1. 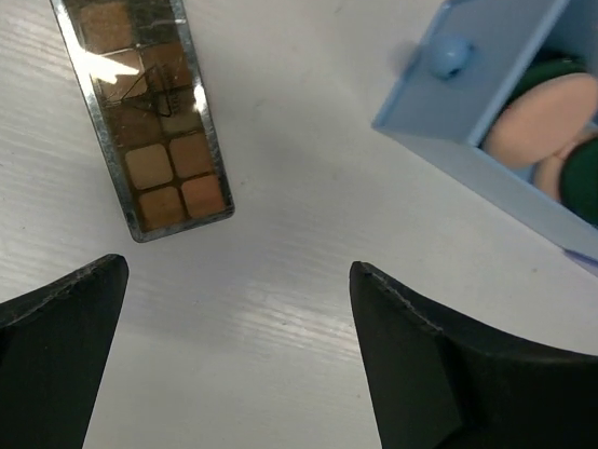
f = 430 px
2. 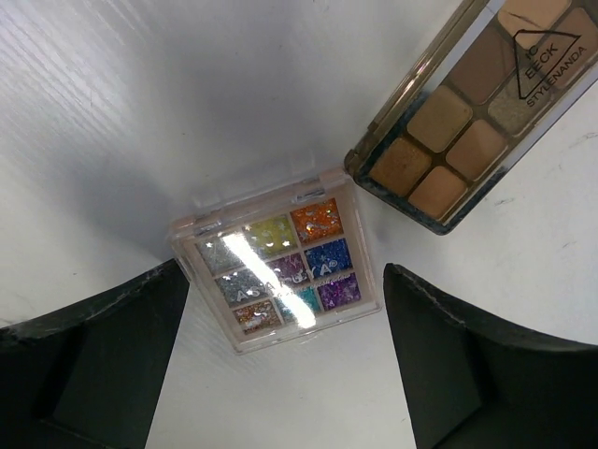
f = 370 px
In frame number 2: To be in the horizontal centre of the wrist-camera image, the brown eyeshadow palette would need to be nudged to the left.
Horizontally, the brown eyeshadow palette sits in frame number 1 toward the left.
